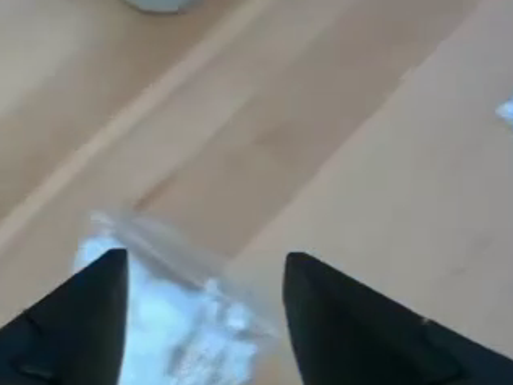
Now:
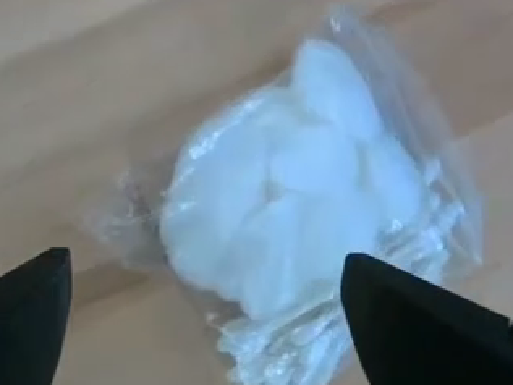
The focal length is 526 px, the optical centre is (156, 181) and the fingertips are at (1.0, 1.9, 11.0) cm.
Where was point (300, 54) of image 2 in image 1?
[77, 256]
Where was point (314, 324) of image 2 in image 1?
out of view
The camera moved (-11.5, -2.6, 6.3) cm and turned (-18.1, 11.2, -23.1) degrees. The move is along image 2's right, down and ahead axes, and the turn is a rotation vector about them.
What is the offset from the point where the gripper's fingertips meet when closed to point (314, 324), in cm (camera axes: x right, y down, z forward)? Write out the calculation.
Match in image 1: out of view, so can't triangulate
Estimated depth: about 15.4 cm
Right of the camera = (x - centre x) * depth / focal length = (314 - 156) * 15.4 / 526 = 4.6 cm
Down from the camera = (y - centre y) * depth / focal length = (324 - 181) * 15.4 / 526 = 4.2 cm
Offset = (right, down, depth) - fingertips = (4.6, 4.2, 15.4) - (1.0, 1.9, 11.0) = (3.6, 2.3, 4.4) cm
Would closing now pinch that exact spot? no
